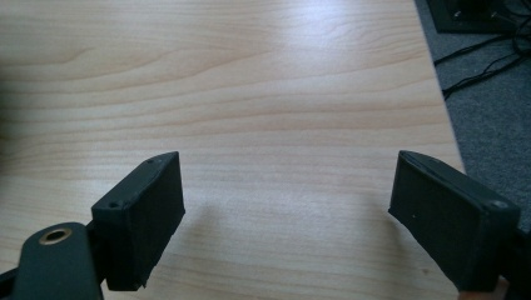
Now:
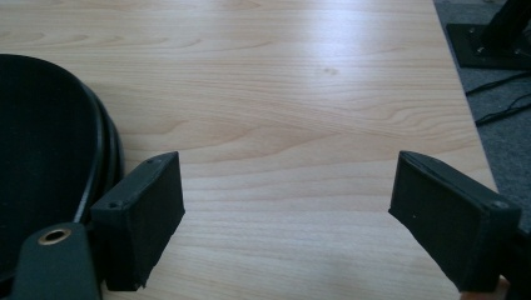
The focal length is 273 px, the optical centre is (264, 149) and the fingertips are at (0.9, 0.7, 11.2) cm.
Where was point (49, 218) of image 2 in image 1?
out of view
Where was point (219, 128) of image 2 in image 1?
[131, 53]
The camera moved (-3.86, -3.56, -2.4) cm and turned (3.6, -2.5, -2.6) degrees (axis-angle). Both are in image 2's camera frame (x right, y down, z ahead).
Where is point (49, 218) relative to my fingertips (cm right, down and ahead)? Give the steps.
Match in image 1: out of view, so can't triangulate
Depth ≈ 14.2 cm
Right of the camera = (x - centre x) * depth / focal length = (49 - 264) * 14.2 / 273 = -11.2 cm
Down from the camera = (y - centre y) * depth / focal length = (218 - 149) * 14.2 / 273 = 3.6 cm
From the fingertips = (right, down, depth) - fingertips = (-11.2, 3.6, 14.2) - (0.9, 0.7, 11.2) = (-12.1, 2.9, 3.0) cm
Between the fingers? no
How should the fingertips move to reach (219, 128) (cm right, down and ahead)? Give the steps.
Match in image 1: (131, 53)
Lens distortion: small
With the camera's turn undone = (131, 53) rotated by (-3.6, 2.5, 2.6) degrees = (152, 68)
Disparity in x = 152 - 219 = -67 px
Pixels from centre = 152 - 264 = -112 px
Depth = (focal length * move right - pixels from centre * move ahead) / disparity = (273 * (-3.86) - (-112) * (-2.4)) / (-67) = (-1053.78 - 268.8) / (-67) = -1322.58 / (-67) = 19.7 cm
Right of the camera = (x - centre x) * depth / focal length = (219 - 264) * 19.7 / 273 = -3.2 cm
Down from the camera = (y - centre y) * depth / focal length = (128 - 149) * 19.7 / 273 = -1.5 cm
From the fingertips = (right, down, depth) - fingertips = (-3.2, -1.5, 19.7) - (0.9, 0.7, 11.2) = (-4.1, -2.2, 8.5) cm
Between the fingers? no
